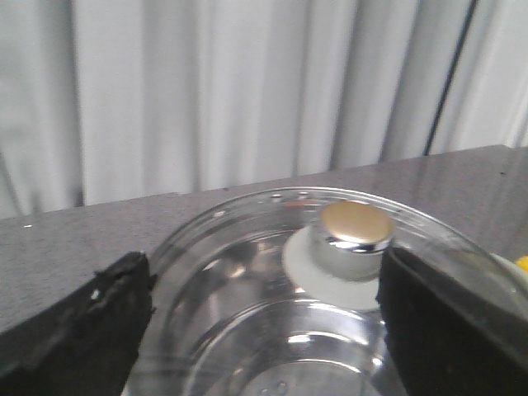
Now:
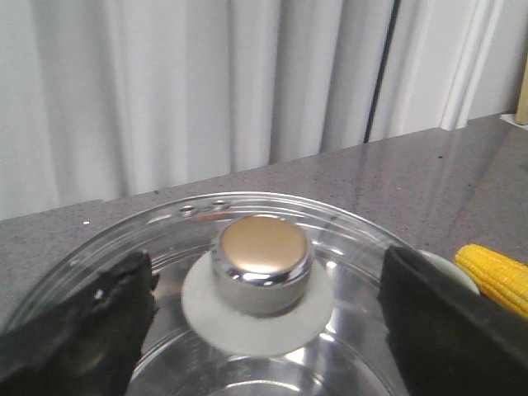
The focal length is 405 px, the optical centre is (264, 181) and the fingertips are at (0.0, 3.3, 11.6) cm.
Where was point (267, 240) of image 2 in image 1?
[358, 219]
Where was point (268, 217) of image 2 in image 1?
[359, 202]
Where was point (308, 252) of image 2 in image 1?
[391, 232]
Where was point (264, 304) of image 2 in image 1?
[353, 268]
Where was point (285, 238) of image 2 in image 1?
[373, 219]
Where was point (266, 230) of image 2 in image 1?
[358, 212]
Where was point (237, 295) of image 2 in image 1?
[332, 260]
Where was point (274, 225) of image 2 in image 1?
[364, 209]
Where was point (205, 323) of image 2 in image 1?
[304, 281]
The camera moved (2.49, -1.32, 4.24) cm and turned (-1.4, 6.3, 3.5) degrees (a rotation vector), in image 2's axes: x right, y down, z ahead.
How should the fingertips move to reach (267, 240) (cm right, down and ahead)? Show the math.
Same point in image 1: (358, 219)
Lens distortion: small
Corrected for the turn = (358, 219) rotated by (1.4, -6.3, -3.5) degrees = (314, 204)
Parallax in x = 314 - 267 = 47 px
Pixels from centre = 314 - 264 = 50 px
Depth = (focal length × move right - pixels from centre × move ahead) / parallax = (405 × 2.49 - 50 × 4.24) / 47 = (1008.45 - 212) / 47 = 796.45 / 47 = 16.9 cm
Right of the camera = (x - centre x) × depth / focal length = (267 - 264) × 16.9 / 405 = 0.1 cm
Down from the camera = (y - centre y) × depth / focal length = (240 - 181) × 16.9 / 405 = 2.5 cm
Offset = (right, down, depth) - fingertips = (0.1, 2.5, 16.9) - (0.0, 3.3, 11.6) = (0.1, -0.8, 5.3) cm
Would the fingertips close on that exact spot? no
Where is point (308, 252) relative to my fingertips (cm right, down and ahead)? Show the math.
Same point in image 1: (391, 232)
Lens distortion: small
Corrected for the turn = (391, 232) rotated by (1.4, -6.3, -3.5) degrees = (346, 214)
Parallax in x = 346 - 308 = 38 px
Pixels from centre = 346 - 264 = 82 px
Depth = (focal length × move right - pixels from centre × move ahead) / parallax = (405 × 2.49 - 82 × 4.24) / 38 = (1008.45 - 347.68) / 38 = 660.77 / 38 = 17.4 cm
Right of the camera = (x - centre x) × depth / focal length = (308 - 264) × 17.4 / 405 = 1.9 cm
Down from the camera = (y - centre y) × depth / focal length = (252 - 181) × 17.4 / 405 = 3.1 cm
Offset = (right, down, depth) - fingertips = (1.9, 3.1, 17.4) - (0.0, 3.3, 11.6) = (1.9, -0.2, 5.8) cm
Would the fingertips close on that exact spot? no
